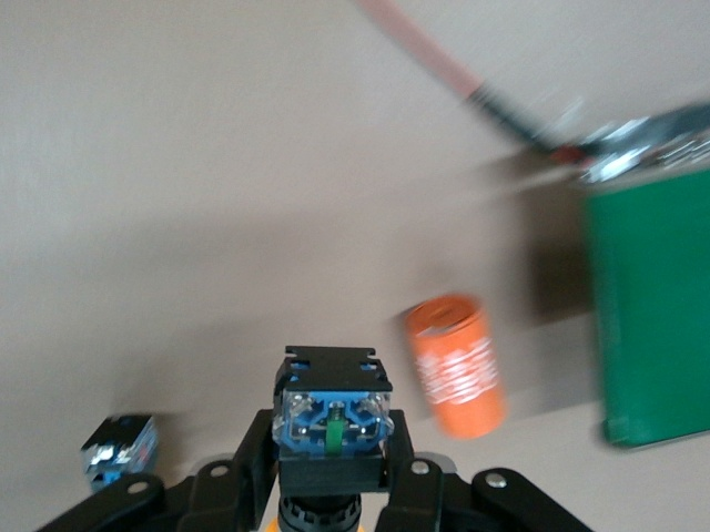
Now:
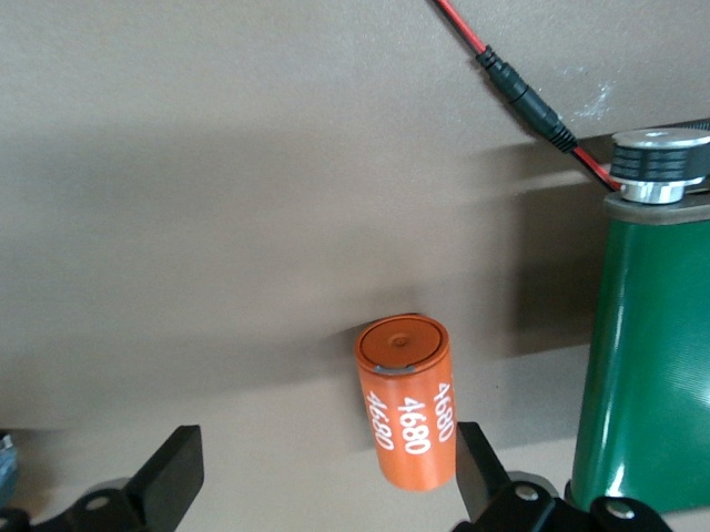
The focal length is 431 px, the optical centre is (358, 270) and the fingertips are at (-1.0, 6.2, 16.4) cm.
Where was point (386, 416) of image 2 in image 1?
[436, 372]
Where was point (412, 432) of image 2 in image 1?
[459, 383]
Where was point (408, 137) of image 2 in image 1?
[425, 162]
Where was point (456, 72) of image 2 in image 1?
[454, 111]
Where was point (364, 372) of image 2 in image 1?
[414, 341]
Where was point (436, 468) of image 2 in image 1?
[485, 414]
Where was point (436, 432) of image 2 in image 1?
[480, 382]
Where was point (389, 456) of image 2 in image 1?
[442, 408]
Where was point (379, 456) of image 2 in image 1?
[436, 412]
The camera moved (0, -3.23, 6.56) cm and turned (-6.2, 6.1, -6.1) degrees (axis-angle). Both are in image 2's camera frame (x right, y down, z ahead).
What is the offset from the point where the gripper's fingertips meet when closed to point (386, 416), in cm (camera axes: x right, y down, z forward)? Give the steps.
Same point in image 1: (436, 372)
Lens distortion: small
Without the rotation = (436, 372) rotated by (6.2, -6.1, 6.1) degrees = (380, 328)
Shift in y = 328 - 416 = -88 px
Pixels from centre = 328 - 270 = 58 px
Depth = (focal length * move down - pixels from centre * move ahead) / shift = (431 * (-3.23) - 58 * 6.56) / (-88) = (-1392.13 - 380.48) / (-88) = -1772.61 / (-88) = 20.1 cm
Right of the camera = (x - centre x) * depth / focal length = (386 - 358) * 20.1 / 431 = 1.3 cm
Down from the camera = (y - centre y) * depth / focal length = (416 - 270) * 20.1 / 431 = 6.8 cm
From the fingertips = (right, down, depth) - fingertips = (1.3, 6.8, 20.1) - (-1.0, 6.2, 16.4) = (2.3, 0.6, 3.7) cm
Between the fingers? no
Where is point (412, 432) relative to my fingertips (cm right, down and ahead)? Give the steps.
Same point in image 1: (459, 383)
Lens distortion: small
Without the rotation = (459, 383) rotated by (6.2, -6.1, 6.1) degrees = (400, 340)
Shift in y = 340 - 432 = -92 px
Pixels from centre = 340 - 270 = 70 px
Depth = (focal length * move down - pixels from centre * move ahead) / shift = (431 * (-3.23) - 70 * 6.56) / (-92) = (-1392.13 - 459.2) / (-92) = -1851.33 / (-92) = 20.1 cm
Right of the camera = (x - centre x) * depth / focal length = (412 - 358) * 20.1 / 431 = 2.5 cm
Down from the camera = (y - centre y) * depth / focal length = (432 - 270) * 20.1 / 431 = 7.6 cm
From the fingertips = (right, down, depth) - fingertips = (2.5, 7.6, 20.1) - (-1.0, 6.2, 16.4) = (3.5, 1.4, 3.7) cm
Between the fingers? no
